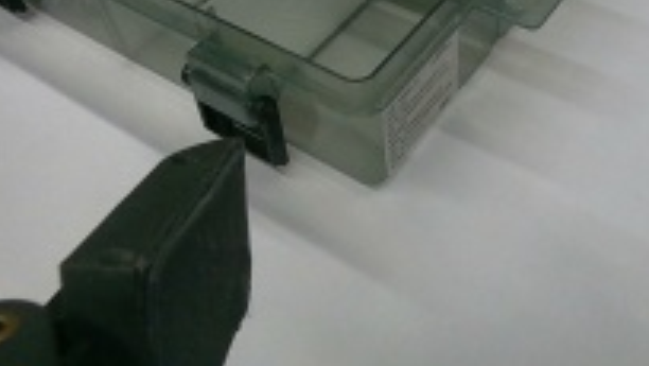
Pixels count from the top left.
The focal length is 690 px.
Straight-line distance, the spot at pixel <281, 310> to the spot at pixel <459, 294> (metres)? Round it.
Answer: Approximately 0.04 m.
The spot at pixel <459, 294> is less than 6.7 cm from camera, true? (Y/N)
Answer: N.
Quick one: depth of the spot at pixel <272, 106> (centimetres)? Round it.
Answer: Approximately 17 cm.
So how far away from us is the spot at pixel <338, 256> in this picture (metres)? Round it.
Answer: Maybe 0.17 m.
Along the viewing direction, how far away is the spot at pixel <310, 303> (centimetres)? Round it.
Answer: 17 cm or so.
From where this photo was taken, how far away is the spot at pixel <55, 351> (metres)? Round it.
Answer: It's about 0.07 m away.
